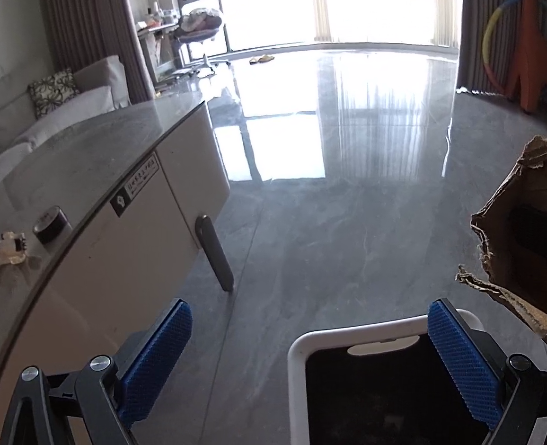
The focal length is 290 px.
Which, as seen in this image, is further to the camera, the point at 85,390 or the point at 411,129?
the point at 411,129

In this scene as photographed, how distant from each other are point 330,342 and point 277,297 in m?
0.392

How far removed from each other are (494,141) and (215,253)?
1242 millimetres

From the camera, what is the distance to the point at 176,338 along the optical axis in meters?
0.096

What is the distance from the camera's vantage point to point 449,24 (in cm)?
246.5

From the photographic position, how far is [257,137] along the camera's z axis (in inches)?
52.58

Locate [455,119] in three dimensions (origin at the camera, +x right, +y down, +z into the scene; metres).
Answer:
(0.911, -0.536, 1.207)

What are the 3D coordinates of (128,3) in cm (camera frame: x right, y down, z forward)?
(-114.3, -160.9, 151.5)

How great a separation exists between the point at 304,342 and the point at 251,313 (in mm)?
385

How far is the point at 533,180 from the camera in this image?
2.83 inches

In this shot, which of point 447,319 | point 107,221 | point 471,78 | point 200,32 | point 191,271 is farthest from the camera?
point 200,32

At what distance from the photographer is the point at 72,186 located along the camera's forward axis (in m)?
0.361

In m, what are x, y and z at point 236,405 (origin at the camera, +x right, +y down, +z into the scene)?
(-0.080, 0.346, 0.475)

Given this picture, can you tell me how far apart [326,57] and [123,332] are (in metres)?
3.047

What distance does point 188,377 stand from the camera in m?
0.534

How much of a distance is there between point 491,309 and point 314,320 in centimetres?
40.1

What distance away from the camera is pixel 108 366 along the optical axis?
66 mm

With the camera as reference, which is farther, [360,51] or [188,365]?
[360,51]

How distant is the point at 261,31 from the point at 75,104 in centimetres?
270.5

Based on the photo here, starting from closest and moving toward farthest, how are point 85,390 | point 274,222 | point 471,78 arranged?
point 85,390, point 274,222, point 471,78

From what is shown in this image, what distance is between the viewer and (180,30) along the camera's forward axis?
270.9 centimetres

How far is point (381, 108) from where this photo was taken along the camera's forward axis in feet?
4.567

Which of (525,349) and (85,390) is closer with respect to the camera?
(85,390)
